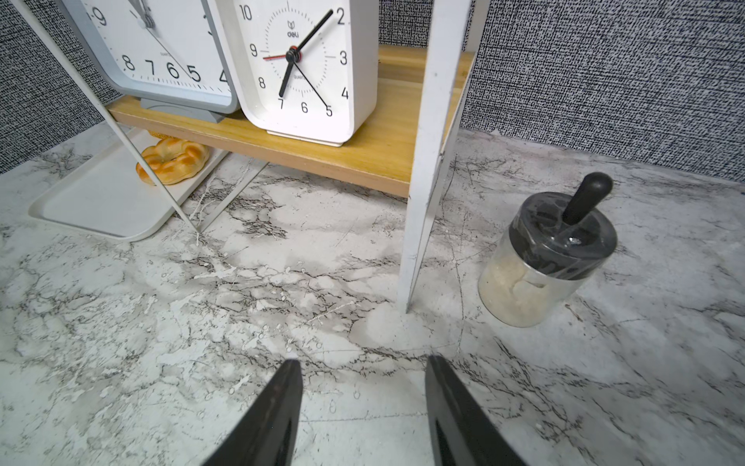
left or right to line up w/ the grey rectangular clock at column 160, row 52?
left
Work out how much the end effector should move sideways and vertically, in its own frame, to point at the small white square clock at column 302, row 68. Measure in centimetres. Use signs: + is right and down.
[-3.8, -9.7]
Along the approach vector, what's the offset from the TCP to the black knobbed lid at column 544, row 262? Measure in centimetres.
9.7
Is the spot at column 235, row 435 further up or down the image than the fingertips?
down
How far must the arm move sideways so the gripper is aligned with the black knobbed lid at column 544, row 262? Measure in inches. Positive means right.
5.1
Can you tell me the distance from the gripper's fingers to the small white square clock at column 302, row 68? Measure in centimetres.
15.8
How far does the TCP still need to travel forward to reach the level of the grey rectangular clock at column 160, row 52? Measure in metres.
0.165
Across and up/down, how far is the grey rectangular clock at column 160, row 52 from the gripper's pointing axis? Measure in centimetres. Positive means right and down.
[-15.4, -10.9]
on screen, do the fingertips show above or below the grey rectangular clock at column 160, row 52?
below
